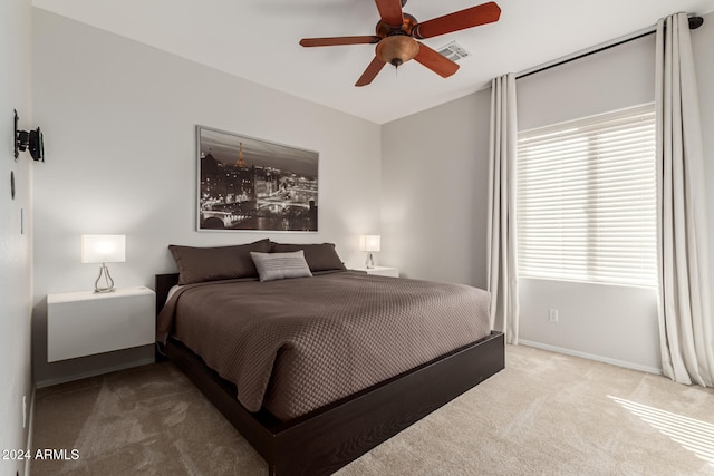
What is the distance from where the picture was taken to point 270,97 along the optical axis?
3732 mm

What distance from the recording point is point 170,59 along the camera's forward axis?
3045mm

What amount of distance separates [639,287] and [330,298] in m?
2.59

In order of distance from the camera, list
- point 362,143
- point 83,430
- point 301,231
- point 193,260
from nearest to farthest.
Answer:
point 83,430 < point 193,260 < point 301,231 < point 362,143

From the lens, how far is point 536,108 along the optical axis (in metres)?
3.38

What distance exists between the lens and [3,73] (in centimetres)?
96

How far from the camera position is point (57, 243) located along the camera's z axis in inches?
99.0

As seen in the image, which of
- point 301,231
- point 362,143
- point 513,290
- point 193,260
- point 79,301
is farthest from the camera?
point 362,143

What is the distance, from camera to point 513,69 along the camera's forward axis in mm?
3330

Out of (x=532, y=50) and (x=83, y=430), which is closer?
(x=83, y=430)

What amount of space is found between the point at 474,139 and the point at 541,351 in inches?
92.0

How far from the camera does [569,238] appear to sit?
3197mm

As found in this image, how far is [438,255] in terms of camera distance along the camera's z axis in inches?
166

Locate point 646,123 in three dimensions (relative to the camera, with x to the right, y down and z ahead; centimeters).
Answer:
(240, -95, 280)

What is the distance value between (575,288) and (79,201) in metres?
4.26

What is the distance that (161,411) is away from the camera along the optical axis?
6.65 ft

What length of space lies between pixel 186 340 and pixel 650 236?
3.64 m

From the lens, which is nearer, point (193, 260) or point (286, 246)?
point (193, 260)

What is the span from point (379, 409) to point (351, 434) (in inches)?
7.4

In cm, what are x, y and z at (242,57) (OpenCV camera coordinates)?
(-105, -166, 310)

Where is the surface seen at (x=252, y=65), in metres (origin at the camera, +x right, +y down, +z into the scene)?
(-1.00, -1.66, 3.24)

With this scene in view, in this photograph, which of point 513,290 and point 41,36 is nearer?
point 41,36

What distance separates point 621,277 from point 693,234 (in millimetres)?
602
